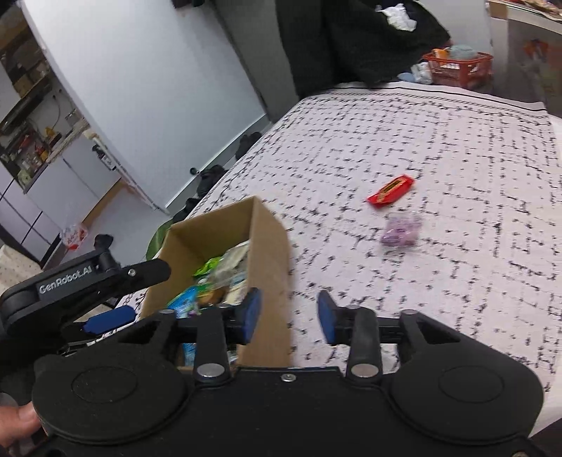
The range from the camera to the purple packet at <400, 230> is 10.9 in.
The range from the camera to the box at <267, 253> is 11.1 in.
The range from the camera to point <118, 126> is 40.9 in.
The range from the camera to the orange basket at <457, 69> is 16.3 in.
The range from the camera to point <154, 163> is 49.7 in.
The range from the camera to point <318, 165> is 17.9 in.
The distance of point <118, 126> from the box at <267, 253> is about 49.3 in.
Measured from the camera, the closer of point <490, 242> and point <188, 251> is point <490, 242>.
